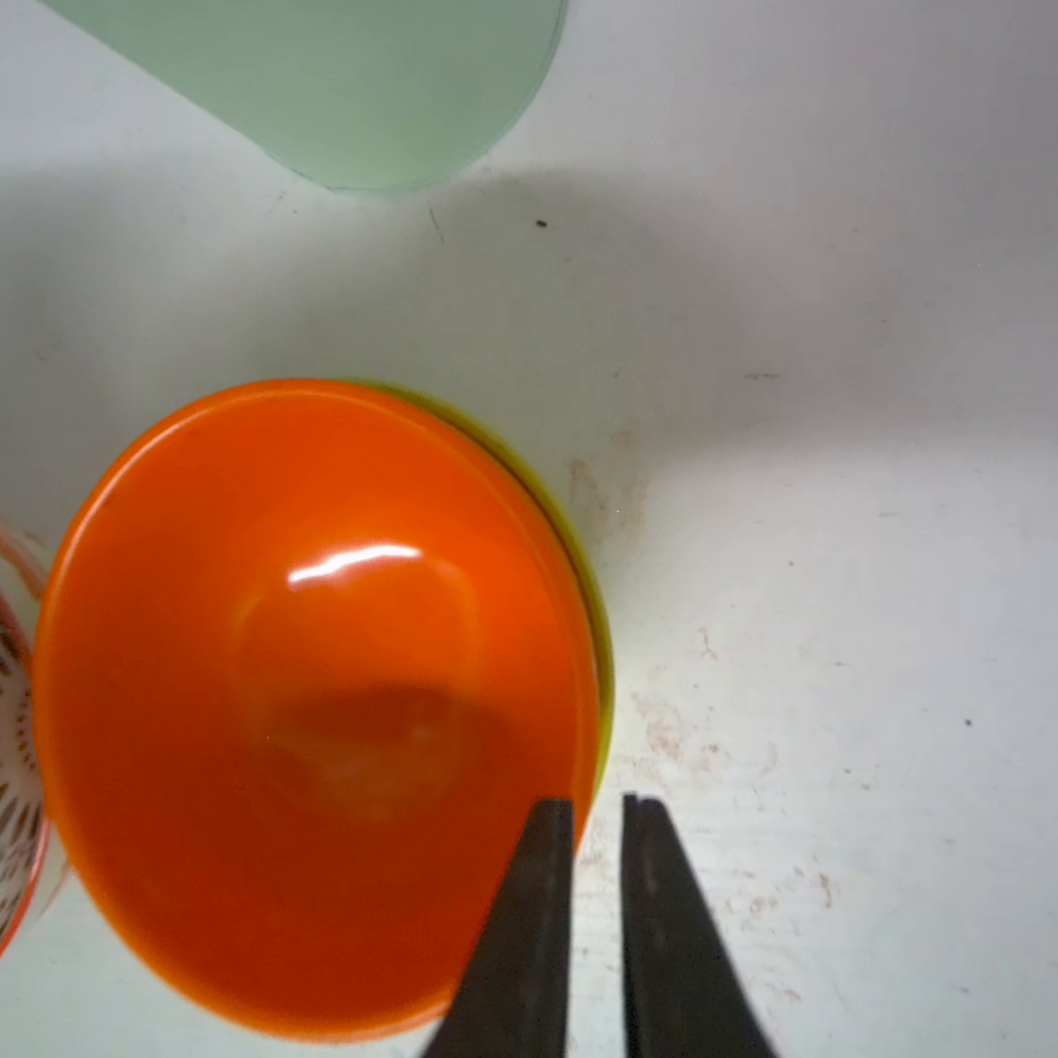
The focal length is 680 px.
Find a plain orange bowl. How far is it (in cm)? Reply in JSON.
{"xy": [302, 687], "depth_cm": 14.9}
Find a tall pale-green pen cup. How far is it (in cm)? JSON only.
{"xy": [280, 7], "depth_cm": 11.3}
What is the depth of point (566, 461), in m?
0.181
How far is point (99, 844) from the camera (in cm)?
12.5
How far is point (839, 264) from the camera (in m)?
0.171
